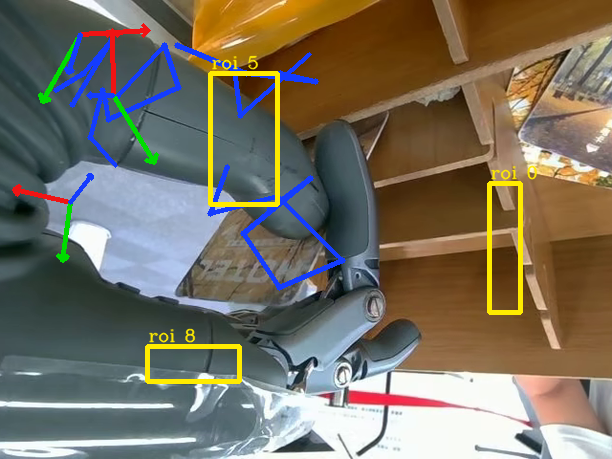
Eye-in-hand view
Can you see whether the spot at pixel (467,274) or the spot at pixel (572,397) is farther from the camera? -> the spot at pixel (572,397)
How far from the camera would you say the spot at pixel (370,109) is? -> around 125 mm
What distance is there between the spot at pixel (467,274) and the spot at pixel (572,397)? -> around 617 mm
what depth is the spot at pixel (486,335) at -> around 190 mm
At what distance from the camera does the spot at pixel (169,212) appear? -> around 2610 mm
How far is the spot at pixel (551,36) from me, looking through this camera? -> around 93 mm
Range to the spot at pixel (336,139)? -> around 125 mm
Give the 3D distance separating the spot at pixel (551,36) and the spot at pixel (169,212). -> around 2672 mm
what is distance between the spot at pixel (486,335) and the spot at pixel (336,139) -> around 127 mm
